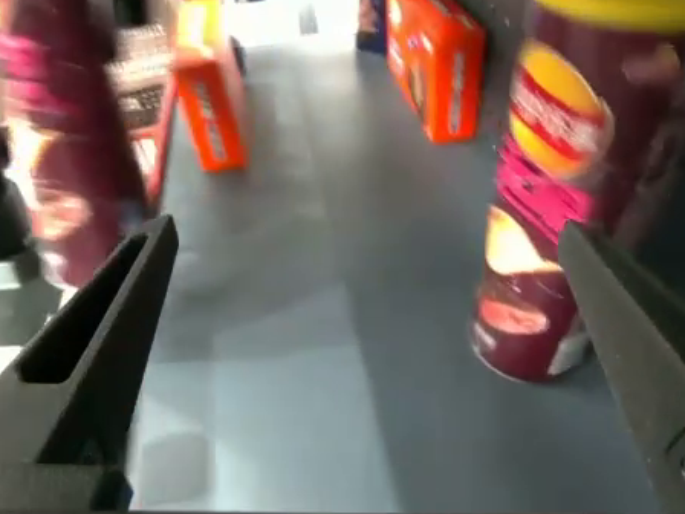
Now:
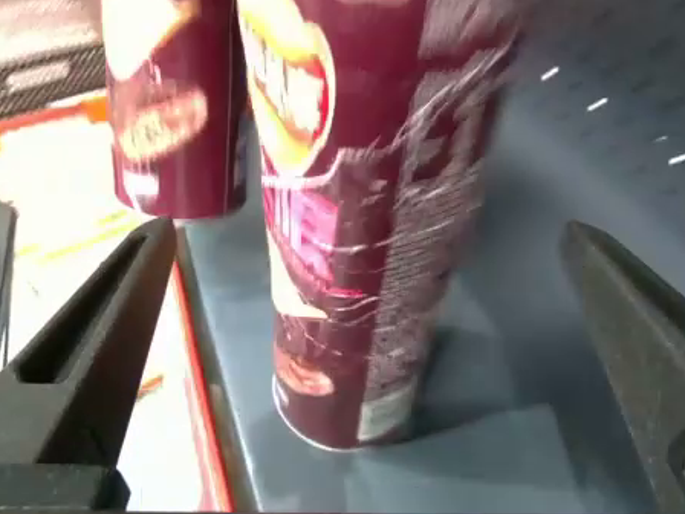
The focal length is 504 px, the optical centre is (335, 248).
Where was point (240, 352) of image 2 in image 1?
[181, 384]
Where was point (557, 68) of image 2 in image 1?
hidden
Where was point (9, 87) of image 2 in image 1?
hidden
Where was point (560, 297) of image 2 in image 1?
[468, 375]
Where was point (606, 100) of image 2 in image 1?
hidden
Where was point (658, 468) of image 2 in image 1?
on the gripper
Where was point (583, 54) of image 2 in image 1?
hidden
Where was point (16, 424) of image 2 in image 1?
on the gripper
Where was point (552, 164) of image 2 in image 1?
hidden
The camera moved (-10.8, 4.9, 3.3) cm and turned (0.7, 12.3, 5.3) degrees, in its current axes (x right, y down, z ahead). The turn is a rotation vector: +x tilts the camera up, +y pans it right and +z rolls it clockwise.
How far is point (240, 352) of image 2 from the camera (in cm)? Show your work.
In image 1: (181, 384)
Lens distortion: small
With the camera's turn undone = (181, 384) rotated by (-0.7, -12.3, -5.3) degrees = (67, 424)
Shift in x = 67 - 240 = -173 px
Pixels from centre = 67 - 335 = -268 px
Depth = (focal length * move right - pixels from centre * move ahead) / shift = (504 * (-10.8) - (-268) * 3.3) / (-173) = (-5443.2 - (-884.4)) / (-173) = -4558.8 / (-173) = 26.4 cm
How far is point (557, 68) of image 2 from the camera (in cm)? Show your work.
In image 1: hidden, so can't triangulate
Depth ≈ 39.0 cm
